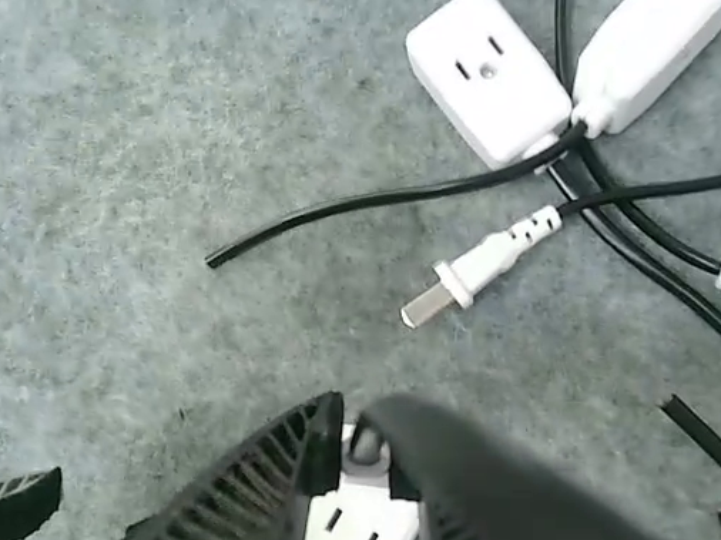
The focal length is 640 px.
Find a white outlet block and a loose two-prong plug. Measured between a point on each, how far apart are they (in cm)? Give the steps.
White outlet block: at (354, 535), depth ≈ 19.6 cm
Loose two-prong plug: at (475, 270), depth ≈ 19.4 cm
Offset in the image plane ≈ 8.8 cm
Depth offset = 19.6 - 19.4 = 0.2 cm
Total distance = √(offset in the image plane² + depth offset²) = √(8.8² + 0.2²) = 8.8 cm
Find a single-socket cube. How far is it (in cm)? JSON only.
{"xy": [489, 70], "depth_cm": 20.5}
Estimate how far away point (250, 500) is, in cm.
9.9
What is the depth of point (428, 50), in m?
0.208
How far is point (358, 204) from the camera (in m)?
0.229
